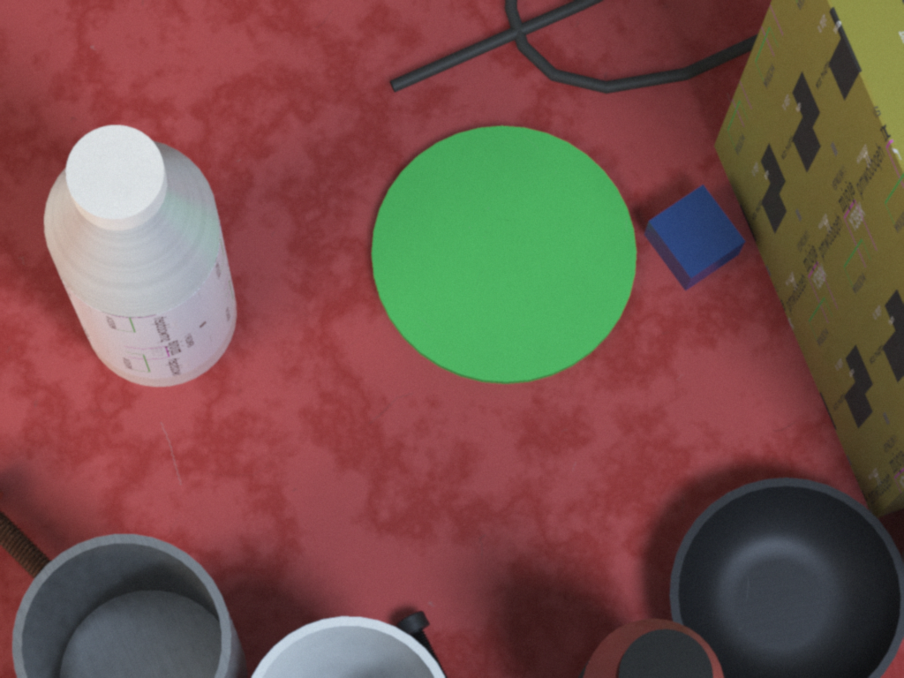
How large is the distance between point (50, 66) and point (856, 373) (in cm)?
32.5

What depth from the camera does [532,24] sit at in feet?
3.434

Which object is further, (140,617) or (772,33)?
(140,617)

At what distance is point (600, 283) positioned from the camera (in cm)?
102.5

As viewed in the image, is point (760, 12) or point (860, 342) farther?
point (760, 12)

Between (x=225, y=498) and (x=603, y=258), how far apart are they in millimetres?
166

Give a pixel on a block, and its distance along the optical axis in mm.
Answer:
(694, 237), 1014 mm

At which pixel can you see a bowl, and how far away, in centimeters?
(791,583), 100.1 centimeters

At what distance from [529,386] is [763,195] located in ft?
0.365

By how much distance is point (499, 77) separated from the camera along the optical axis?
1.047 m

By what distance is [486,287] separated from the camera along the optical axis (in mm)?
1023

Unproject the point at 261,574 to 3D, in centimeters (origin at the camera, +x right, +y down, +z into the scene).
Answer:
(-6.9, 8.5, 100.1)

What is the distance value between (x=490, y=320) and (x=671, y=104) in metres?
0.110

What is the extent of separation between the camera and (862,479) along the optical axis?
1004 millimetres

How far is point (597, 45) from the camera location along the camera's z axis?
3.447 ft

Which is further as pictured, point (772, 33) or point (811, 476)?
point (811, 476)

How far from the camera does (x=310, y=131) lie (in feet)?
3.412

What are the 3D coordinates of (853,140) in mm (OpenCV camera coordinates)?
(124, -61, 856)

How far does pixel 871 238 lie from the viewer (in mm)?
876
